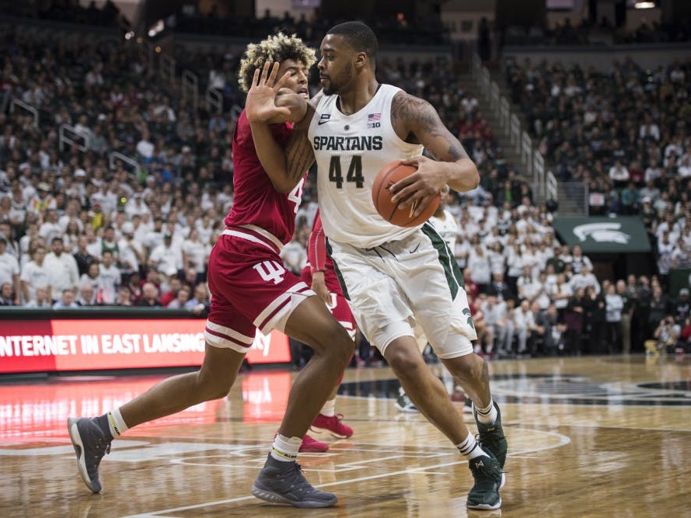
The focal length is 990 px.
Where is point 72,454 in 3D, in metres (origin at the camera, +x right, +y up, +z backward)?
(-1.79, -1.28, -6.46)

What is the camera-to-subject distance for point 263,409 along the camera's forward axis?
954cm

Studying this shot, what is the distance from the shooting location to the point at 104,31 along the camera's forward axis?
28.9 m

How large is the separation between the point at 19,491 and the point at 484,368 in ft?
8.06

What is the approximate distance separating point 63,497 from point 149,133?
1876cm

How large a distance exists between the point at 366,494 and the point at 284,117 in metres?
1.92

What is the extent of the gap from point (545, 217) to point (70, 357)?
13.9m

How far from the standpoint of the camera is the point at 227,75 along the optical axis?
28.4m

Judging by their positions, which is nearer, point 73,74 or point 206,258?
point 206,258

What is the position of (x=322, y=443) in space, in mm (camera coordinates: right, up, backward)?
(-157, -1246, -6670)

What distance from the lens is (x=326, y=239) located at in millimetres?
5472

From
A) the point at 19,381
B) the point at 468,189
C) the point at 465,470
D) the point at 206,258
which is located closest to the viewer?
the point at 468,189

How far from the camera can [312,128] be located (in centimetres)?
515

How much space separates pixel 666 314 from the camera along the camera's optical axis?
72.1ft

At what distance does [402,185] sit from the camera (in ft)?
14.4

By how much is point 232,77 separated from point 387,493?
24.6 m

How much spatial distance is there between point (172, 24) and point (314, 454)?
86.7 ft

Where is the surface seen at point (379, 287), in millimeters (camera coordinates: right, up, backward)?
(173, -145, -5006)

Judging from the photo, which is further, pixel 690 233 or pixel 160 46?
pixel 160 46

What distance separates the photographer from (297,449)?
4833mm

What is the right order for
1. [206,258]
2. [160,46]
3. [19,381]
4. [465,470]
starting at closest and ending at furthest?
[465,470] → [19,381] → [206,258] → [160,46]

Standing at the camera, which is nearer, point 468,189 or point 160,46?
point 468,189

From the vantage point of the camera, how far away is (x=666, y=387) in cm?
1151
